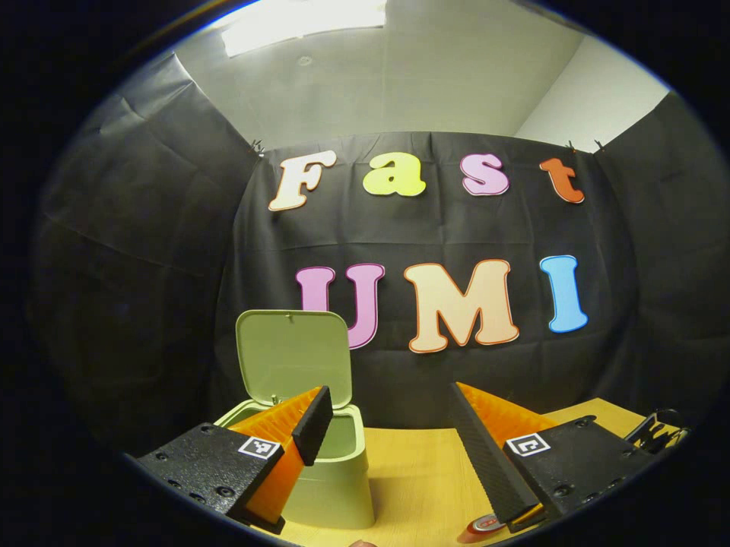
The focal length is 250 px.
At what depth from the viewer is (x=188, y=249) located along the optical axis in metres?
0.645

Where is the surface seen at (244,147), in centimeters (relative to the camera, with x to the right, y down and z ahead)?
(-56.4, -64.1, 86.5)

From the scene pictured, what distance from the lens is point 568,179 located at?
0.670 meters

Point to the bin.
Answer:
(331, 479)

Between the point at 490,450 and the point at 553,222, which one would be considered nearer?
the point at 490,450

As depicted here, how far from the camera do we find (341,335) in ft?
1.237

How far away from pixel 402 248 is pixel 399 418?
2.090 feet

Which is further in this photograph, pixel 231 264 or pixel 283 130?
pixel 283 130

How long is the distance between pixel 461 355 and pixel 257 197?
41.27 inches

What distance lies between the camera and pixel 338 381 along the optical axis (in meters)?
0.366

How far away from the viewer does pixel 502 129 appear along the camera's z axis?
1731 millimetres

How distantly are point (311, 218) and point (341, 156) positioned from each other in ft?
1.126

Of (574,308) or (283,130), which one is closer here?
(574,308)

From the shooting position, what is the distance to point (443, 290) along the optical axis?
0.702 meters

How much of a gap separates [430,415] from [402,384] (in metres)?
0.160

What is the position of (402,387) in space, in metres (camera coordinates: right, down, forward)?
(0.109, 0.403, 0.675)

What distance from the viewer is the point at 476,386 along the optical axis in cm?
62.1

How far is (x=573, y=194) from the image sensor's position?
2.158 ft
